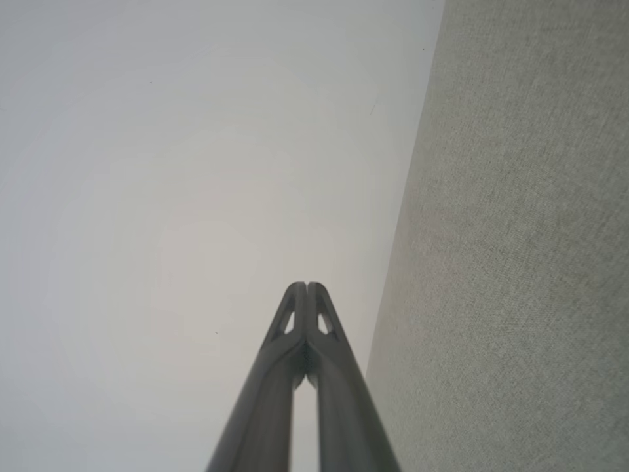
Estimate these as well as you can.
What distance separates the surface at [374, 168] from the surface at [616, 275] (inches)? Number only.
18.1
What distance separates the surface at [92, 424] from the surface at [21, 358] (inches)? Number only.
9.1
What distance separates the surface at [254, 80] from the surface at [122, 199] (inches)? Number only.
11.5
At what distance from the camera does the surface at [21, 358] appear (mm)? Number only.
614
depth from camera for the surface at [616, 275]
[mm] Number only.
124
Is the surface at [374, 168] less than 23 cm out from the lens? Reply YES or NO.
NO
